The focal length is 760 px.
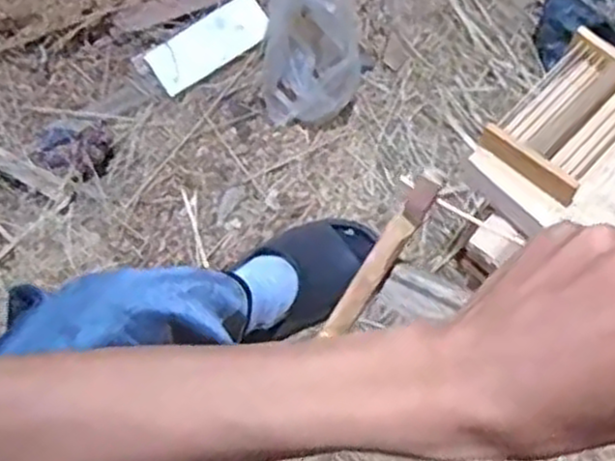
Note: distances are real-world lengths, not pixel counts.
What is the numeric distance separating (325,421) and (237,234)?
1.999 ft

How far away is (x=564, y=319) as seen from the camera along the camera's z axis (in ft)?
0.82

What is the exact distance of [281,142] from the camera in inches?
36.14

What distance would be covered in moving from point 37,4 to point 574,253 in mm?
839

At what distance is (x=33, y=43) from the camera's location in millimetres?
914

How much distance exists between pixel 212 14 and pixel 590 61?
468 mm

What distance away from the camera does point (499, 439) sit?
260 millimetres

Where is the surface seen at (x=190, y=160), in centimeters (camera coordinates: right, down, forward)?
(-13.9, -8.2, 89.1)

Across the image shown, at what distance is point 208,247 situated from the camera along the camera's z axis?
2.835ft

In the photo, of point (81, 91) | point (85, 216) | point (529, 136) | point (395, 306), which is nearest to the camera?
point (395, 306)

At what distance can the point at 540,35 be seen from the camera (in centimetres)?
94.8

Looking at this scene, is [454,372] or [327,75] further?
[327,75]

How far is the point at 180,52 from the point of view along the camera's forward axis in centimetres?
94.3

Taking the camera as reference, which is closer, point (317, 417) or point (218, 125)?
point (317, 417)

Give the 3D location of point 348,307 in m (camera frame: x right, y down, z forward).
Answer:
(0.017, 0.032, 0.314)

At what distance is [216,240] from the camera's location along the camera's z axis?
869 millimetres

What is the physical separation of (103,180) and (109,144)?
46 millimetres

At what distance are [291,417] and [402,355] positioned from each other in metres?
0.05

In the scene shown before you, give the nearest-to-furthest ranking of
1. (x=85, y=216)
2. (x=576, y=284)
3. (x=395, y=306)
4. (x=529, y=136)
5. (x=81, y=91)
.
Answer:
1. (x=576, y=284)
2. (x=395, y=306)
3. (x=529, y=136)
4. (x=85, y=216)
5. (x=81, y=91)

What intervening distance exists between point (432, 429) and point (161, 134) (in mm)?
707

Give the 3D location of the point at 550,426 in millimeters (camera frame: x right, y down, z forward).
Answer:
(79, 64, 253)

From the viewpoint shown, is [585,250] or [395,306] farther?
[395,306]

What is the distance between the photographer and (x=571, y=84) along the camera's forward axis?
2.356ft
